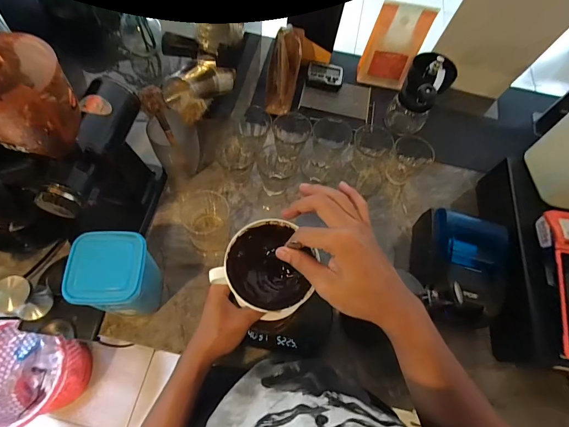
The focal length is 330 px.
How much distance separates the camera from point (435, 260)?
22.47 inches

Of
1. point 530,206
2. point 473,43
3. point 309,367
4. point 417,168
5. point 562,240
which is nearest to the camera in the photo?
point 309,367

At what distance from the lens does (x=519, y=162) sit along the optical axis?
0.64 meters

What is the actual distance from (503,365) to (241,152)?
600 mm

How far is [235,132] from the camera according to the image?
717 millimetres

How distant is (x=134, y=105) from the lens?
1.716ft

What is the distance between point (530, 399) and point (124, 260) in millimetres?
662

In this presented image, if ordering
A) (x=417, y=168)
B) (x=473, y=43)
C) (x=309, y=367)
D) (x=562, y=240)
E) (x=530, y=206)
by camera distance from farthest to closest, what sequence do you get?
1. (x=473, y=43)
2. (x=417, y=168)
3. (x=530, y=206)
4. (x=562, y=240)
5. (x=309, y=367)

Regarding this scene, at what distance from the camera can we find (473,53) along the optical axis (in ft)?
2.68

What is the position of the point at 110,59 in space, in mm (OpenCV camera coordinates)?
(-449, -395, 833)

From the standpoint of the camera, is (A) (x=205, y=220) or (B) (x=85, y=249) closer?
(B) (x=85, y=249)

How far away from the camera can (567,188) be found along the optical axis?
1.846 feet

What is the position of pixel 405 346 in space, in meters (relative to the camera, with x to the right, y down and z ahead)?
(0.112, 0.124, 0.316)

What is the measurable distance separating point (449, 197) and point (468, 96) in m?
0.32

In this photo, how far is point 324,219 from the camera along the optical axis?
0.34 meters

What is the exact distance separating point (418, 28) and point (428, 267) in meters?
0.51

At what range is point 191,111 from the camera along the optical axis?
0.53 metres

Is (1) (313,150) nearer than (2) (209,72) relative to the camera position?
No

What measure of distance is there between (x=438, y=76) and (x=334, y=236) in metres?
0.47

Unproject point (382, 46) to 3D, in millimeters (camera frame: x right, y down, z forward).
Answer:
(220, -379, 768)

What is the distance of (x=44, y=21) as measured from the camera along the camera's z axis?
70.4cm

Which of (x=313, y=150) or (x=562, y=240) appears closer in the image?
(x=562, y=240)

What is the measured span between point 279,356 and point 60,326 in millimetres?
354
